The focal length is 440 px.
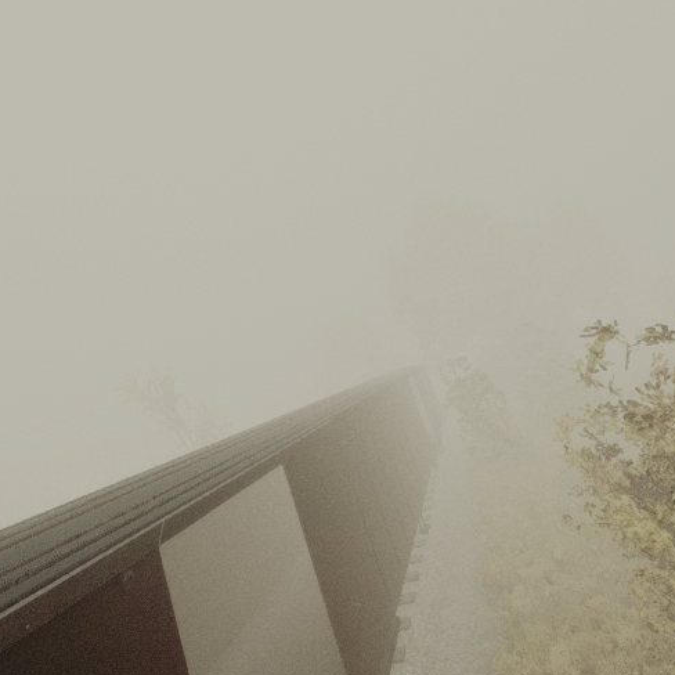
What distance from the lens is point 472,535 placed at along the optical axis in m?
14.3

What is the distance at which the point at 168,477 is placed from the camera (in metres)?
5.26

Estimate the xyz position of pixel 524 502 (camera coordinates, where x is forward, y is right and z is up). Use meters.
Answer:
(15.46, 5.98, -5.32)

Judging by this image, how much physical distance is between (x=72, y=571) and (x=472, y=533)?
44.2ft

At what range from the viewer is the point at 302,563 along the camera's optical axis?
1209 centimetres

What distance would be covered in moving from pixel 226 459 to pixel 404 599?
7866mm

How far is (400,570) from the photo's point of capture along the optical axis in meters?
9.80

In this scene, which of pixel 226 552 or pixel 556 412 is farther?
pixel 556 412

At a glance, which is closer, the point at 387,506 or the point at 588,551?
the point at 387,506

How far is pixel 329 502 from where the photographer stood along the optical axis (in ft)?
24.3

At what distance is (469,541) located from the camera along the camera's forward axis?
14.2m

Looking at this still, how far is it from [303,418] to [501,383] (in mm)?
27028

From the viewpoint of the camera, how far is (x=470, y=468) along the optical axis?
22.2 meters

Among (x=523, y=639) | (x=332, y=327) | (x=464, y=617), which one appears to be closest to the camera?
(x=523, y=639)

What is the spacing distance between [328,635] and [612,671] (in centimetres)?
447

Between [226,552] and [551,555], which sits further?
[551,555]

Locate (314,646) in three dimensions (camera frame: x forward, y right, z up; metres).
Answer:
(8.09, -0.45, -5.35)

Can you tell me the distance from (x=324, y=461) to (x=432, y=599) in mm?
5850

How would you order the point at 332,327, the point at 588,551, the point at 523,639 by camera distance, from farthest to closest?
the point at 332,327, the point at 588,551, the point at 523,639

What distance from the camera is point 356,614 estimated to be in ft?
22.7

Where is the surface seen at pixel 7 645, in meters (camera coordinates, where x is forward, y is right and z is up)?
(2.29, -1.74, -1.62)

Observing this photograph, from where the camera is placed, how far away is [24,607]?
95.3 inches
